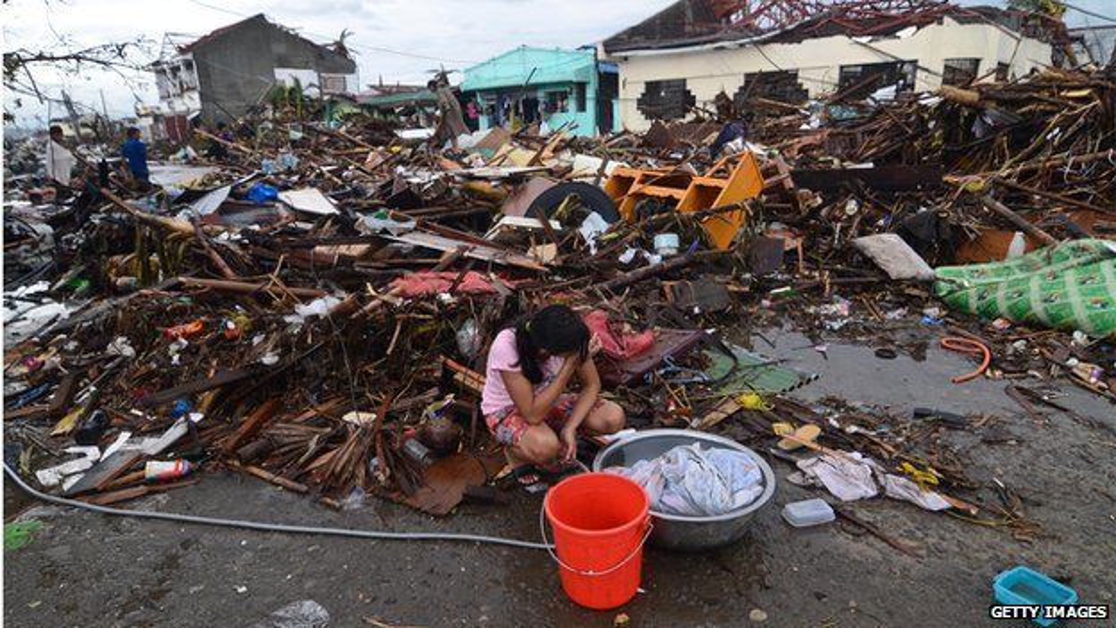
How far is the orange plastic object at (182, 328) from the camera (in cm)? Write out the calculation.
Opposite edges: (164, 334), (206, 322)
Actual size ≈ 35.6 cm
Size in pixels = √((206 - 164)² + (334 - 322)²) = 44 px
Focal length ≈ 600 px
Distance from the camera = focal length × actual size / size in pixels = 600 × 35.6 / 44 = 485.5 cm
